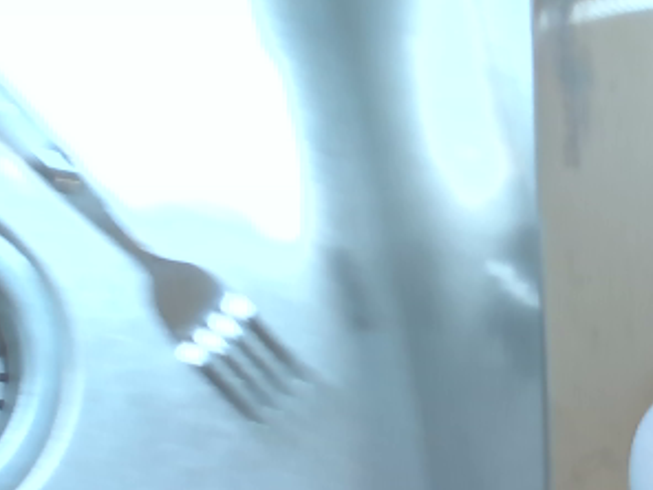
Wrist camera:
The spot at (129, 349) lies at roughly 44 cm from the camera.
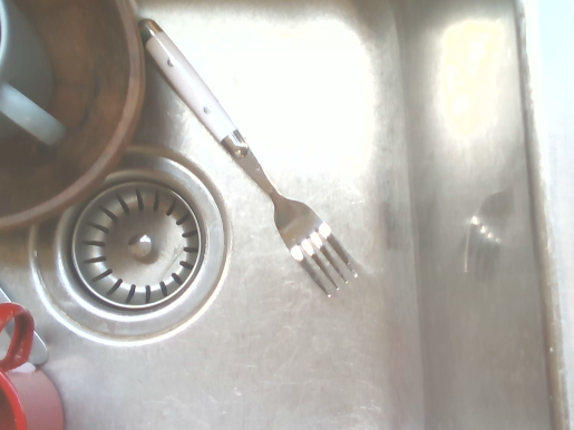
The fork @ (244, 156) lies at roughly 41 cm from the camera.
